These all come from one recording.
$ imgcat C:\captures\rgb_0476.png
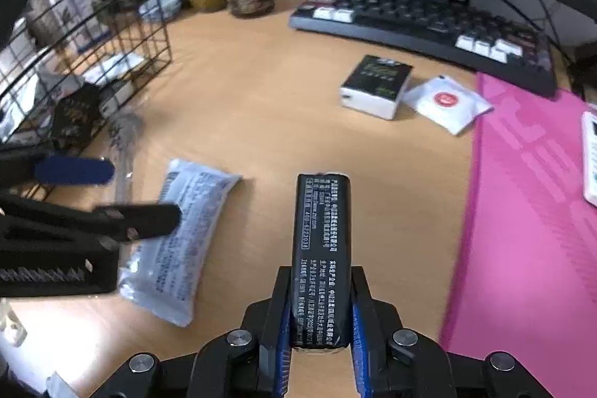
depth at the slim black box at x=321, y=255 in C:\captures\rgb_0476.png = 4.0 inches
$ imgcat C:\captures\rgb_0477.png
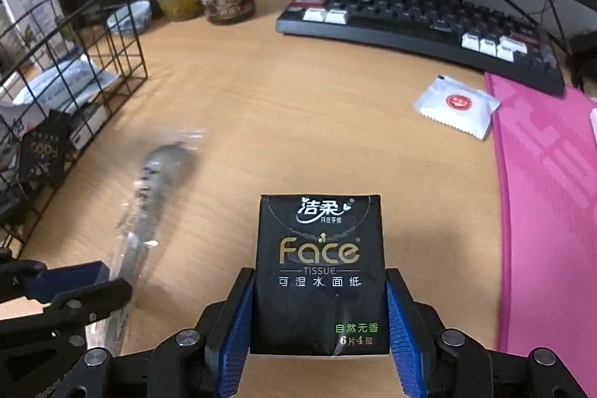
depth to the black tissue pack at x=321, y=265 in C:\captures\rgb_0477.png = 4.3 inches
